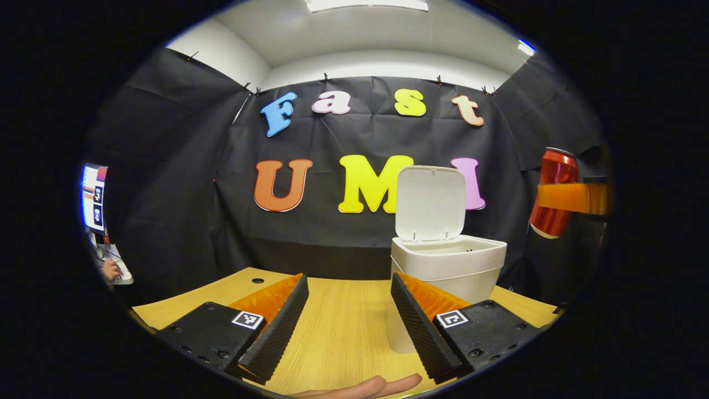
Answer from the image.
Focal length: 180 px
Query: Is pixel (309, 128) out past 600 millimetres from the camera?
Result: Yes.
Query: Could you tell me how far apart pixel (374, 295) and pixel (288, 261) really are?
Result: About 390 millimetres, straight-line.
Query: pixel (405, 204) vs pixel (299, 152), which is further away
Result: Pixel (299, 152) is the more distant one.
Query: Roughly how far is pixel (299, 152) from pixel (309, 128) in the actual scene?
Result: Close to 161 millimetres.
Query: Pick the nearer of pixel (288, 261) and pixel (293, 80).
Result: That's pixel (288, 261).
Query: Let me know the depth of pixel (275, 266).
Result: I'd estimate 685 millimetres.
